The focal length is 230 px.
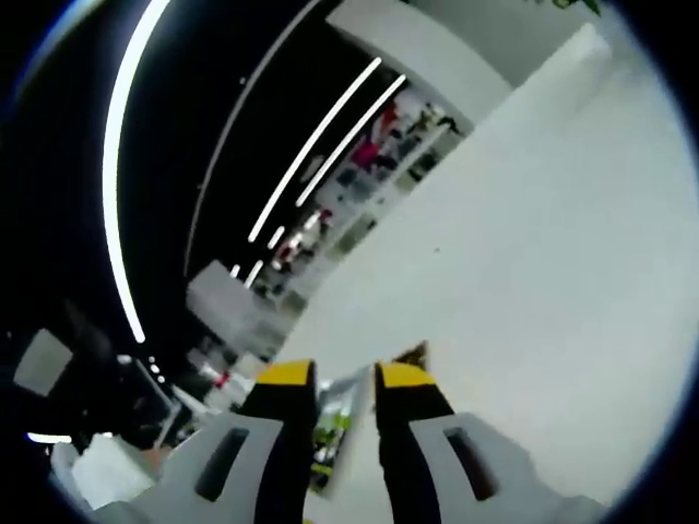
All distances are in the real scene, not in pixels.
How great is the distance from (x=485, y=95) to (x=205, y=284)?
5.33 meters

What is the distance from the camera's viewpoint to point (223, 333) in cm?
387.7

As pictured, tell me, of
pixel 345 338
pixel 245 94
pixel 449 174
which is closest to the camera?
pixel 345 338

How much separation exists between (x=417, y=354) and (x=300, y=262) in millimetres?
5128

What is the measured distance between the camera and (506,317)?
14.3 cm

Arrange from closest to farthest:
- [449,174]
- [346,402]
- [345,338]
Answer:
[346,402]
[345,338]
[449,174]

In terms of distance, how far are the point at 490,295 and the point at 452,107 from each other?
251.5 centimetres

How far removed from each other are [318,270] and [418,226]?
2.46m

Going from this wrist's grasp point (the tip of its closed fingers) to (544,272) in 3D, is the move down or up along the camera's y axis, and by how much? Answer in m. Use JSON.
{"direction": "up", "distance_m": 0.048}

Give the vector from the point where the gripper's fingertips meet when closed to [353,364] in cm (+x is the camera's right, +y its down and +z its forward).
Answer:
(-0.2, 8.5, 17.1)

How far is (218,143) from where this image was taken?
88.87 inches

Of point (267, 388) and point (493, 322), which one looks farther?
point (493, 322)

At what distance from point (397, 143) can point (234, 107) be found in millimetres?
2935

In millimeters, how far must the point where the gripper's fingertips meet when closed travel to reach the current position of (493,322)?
107

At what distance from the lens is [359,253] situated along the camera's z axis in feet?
2.67

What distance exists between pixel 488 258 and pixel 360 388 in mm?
198

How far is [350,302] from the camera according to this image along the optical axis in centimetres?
51.3

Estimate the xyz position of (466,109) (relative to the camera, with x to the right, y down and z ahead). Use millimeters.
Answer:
(1194, -1521, 1711)

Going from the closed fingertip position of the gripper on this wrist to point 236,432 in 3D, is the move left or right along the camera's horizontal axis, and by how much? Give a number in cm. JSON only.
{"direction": "left", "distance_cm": 4.4}

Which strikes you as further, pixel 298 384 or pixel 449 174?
pixel 449 174

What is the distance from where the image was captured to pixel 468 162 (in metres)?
0.47

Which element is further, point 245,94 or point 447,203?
point 245,94

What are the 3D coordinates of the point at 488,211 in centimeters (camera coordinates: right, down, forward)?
(19.0, -6.9, 26.4)

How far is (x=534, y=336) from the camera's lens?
0.357 feet

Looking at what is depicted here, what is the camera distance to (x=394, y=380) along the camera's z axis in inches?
3.47

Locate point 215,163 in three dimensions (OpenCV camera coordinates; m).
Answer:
(-1.688, -1.282, 2.456)

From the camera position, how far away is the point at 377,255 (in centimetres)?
59.7
